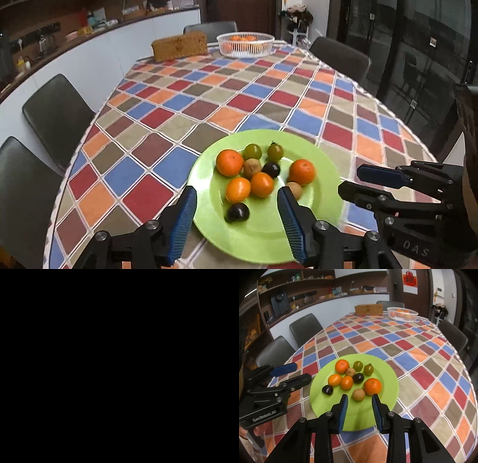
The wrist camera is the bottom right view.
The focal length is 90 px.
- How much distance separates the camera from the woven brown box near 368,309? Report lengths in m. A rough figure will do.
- about 0.68 m
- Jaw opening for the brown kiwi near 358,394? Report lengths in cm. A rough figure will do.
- about 3 cm
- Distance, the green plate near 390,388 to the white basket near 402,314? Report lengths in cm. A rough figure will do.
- about 61 cm
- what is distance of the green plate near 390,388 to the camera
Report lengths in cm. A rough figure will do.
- about 20 cm
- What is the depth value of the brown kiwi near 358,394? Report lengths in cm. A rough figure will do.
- about 19 cm
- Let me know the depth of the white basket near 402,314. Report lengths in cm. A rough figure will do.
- about 52 cm
